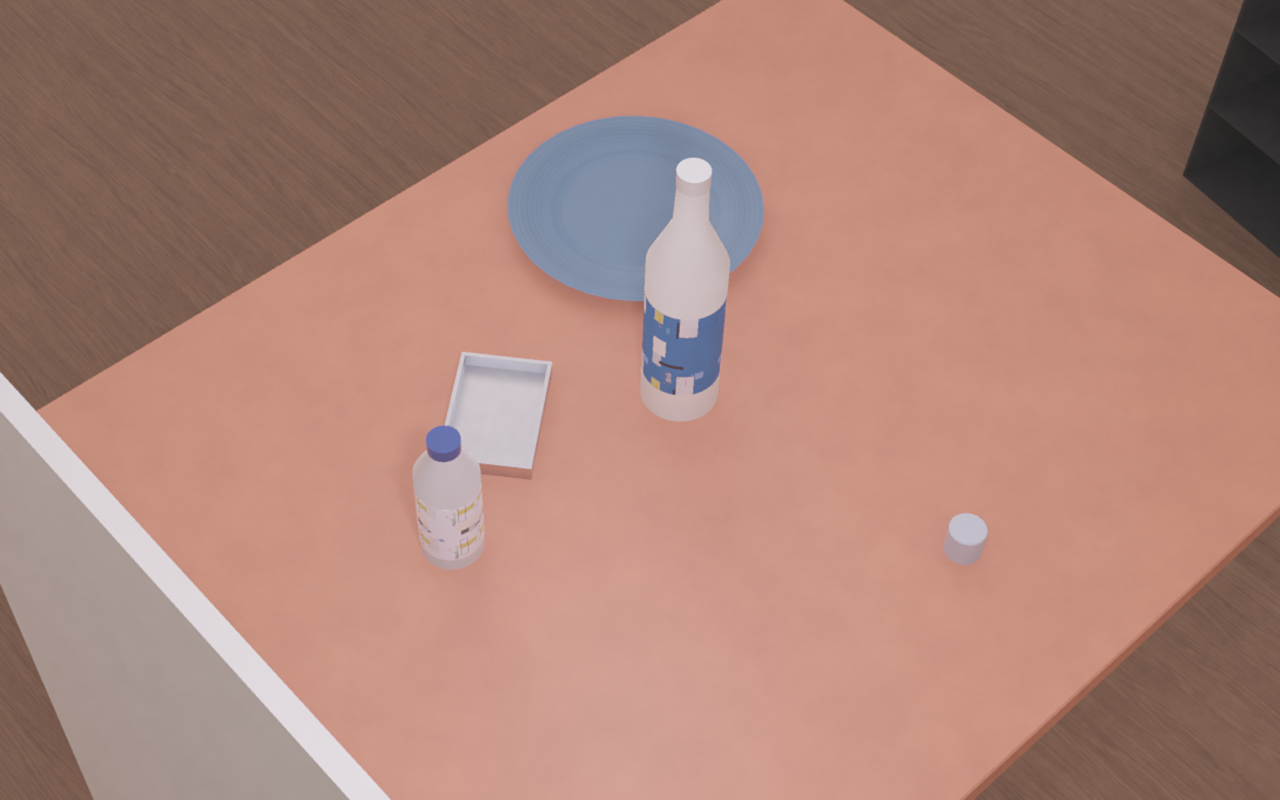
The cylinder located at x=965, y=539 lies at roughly 1.7 m from the camera.
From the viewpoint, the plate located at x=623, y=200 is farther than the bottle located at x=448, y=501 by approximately 0.4 m.
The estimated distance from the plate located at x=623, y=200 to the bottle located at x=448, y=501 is 0.5 m.
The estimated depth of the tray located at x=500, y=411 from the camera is 1.8 m.
